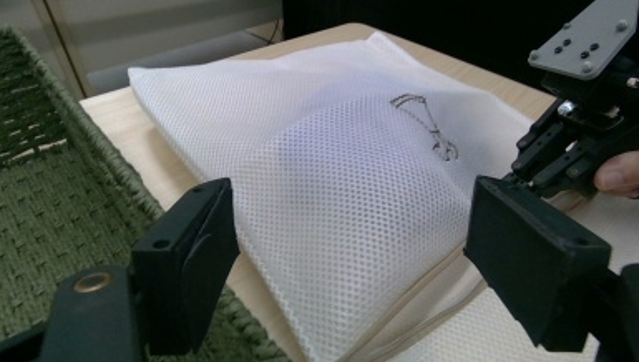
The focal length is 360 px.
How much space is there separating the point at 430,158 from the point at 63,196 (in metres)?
0.305

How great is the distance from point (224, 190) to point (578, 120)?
0.917 feet

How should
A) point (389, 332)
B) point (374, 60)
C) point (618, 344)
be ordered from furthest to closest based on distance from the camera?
point (374, 60), point (389, 332), point (618, 344)

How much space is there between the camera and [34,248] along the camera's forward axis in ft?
0.859

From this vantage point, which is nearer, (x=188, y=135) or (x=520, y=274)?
(x=520, y=274)

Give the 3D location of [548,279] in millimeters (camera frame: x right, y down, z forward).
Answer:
(45, 20, 71)

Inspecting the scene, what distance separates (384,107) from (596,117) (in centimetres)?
15.4

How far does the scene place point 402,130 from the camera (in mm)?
295

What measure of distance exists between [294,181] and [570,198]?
248 mm

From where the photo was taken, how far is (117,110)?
1.304 feet

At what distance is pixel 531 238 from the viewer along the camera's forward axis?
0.076m

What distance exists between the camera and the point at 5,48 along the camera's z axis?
0.286 m

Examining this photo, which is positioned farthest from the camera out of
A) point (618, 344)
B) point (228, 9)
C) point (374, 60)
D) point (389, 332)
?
point (228, 9)

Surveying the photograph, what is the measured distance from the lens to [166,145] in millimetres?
362

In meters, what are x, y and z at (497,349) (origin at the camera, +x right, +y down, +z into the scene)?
(0.113, 0.107, 0.229)

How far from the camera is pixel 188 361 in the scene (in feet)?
0.696

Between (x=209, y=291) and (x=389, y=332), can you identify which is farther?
(x=389, y=332)

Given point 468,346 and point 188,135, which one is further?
point 188,135

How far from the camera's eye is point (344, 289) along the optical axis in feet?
0.749

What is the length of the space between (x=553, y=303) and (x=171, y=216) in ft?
0.263

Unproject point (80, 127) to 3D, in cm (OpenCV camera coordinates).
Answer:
(-13.4, -3.0, 19.9)

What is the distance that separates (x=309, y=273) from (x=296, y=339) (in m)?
0.043

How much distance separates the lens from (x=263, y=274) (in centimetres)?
24.7
